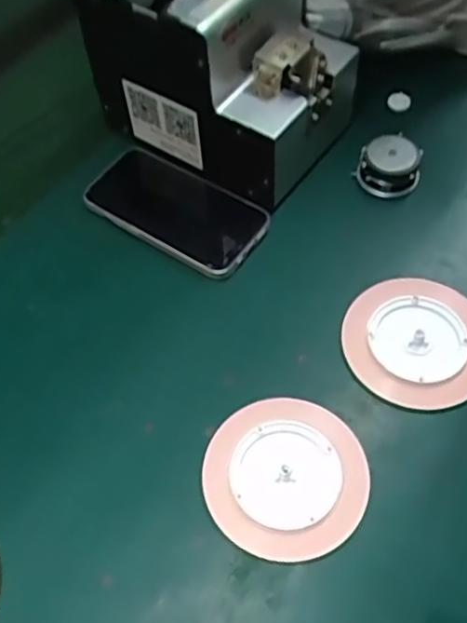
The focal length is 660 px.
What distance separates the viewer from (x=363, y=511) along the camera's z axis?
401 millimetres

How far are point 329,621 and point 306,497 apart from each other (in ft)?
0.224

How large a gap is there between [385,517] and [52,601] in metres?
0.202

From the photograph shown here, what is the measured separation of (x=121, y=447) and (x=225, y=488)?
0.242 feet

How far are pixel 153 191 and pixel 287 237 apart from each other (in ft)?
0.490

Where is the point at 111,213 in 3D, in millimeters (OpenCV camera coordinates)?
(-99, -79, 526)

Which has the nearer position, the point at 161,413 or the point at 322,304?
the point at 161,413

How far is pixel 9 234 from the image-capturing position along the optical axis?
55.0 centimetres

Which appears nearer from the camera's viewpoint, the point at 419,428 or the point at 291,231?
the point at 419,428

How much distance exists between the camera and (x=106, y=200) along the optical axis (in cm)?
53.0

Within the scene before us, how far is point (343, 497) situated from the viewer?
40.4 cm

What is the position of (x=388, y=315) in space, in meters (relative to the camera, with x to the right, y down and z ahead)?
(0.109, 0.003, 0.468)

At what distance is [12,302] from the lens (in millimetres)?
505

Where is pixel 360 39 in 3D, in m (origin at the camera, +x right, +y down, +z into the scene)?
(0.111, -0.238, 0.574)

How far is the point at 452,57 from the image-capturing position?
62.6 centimetres

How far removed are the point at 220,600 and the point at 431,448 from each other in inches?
6.39

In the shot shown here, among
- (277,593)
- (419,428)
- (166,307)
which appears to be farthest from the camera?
(166,307)

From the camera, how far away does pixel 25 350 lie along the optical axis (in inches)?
18.68

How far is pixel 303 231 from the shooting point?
52.3cm

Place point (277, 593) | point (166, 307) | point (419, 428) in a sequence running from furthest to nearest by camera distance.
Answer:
point (166, 307)
point (419, 428)
point (277, 593)

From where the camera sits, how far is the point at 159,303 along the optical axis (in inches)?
19.08

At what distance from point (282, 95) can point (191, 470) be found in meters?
0.278
